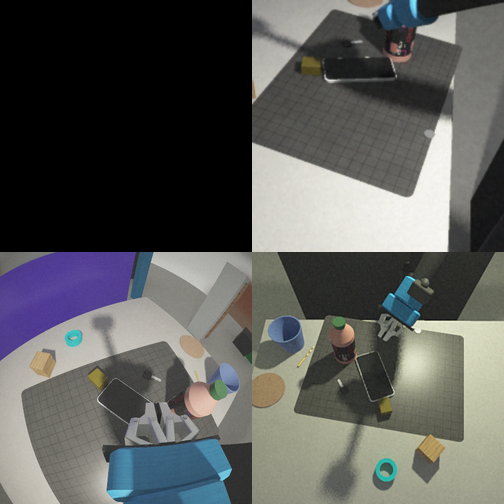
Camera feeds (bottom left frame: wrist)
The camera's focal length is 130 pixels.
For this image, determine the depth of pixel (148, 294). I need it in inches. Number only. 86.9
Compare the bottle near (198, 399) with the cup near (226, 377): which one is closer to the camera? bottle
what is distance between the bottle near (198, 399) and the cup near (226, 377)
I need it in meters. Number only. 0.239
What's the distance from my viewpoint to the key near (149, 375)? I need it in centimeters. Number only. 31.9
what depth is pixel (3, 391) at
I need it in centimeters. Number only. 24.8
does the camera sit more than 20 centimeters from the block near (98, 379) Yes
